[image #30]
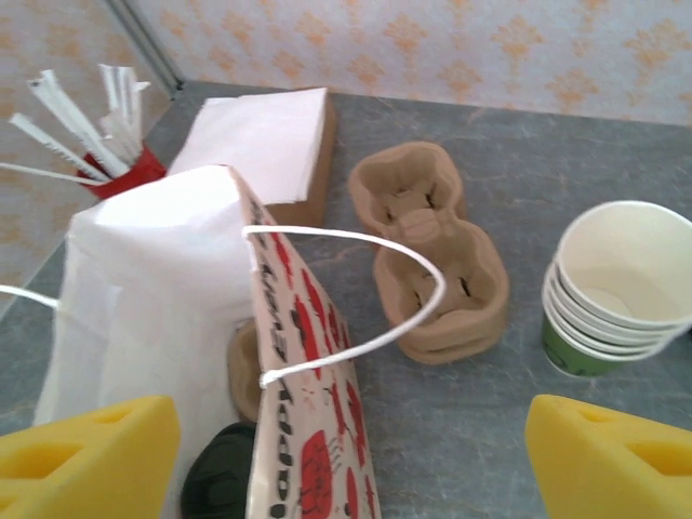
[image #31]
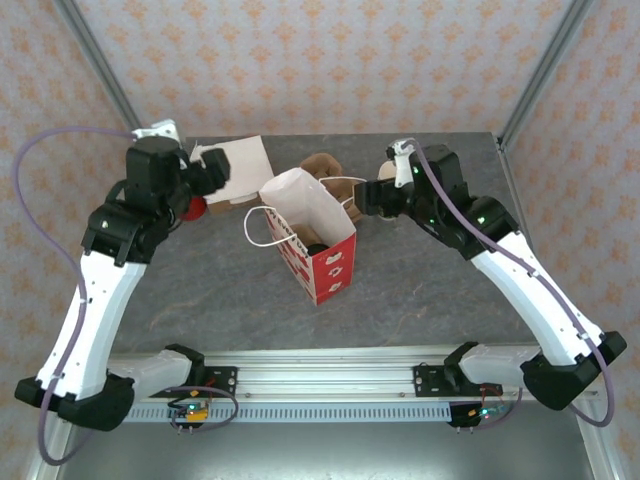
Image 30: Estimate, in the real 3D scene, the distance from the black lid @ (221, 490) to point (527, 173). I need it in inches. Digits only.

18

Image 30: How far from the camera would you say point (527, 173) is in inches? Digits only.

20

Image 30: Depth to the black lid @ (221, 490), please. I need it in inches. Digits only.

11

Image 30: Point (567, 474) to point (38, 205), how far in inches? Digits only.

33

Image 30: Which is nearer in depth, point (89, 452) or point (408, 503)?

point (89, 452)

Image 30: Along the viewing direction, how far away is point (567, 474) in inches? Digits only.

3

